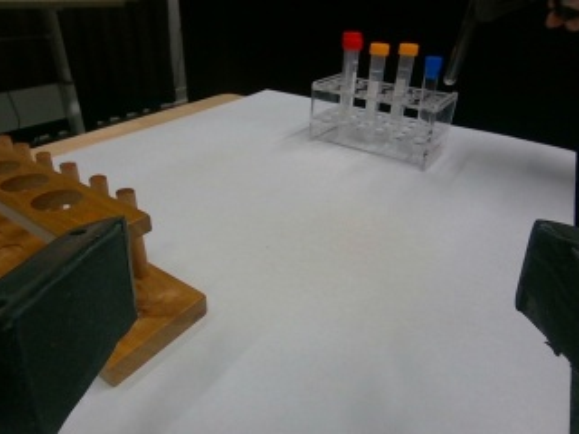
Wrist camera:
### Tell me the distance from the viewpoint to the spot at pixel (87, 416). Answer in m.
0.183

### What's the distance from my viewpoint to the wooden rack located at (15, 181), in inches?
8.0

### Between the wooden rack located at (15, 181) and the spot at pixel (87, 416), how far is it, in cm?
12.5

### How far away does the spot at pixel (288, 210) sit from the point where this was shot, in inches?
14.1

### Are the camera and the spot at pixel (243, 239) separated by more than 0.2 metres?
Yes.

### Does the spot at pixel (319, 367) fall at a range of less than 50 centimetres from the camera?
Yes.

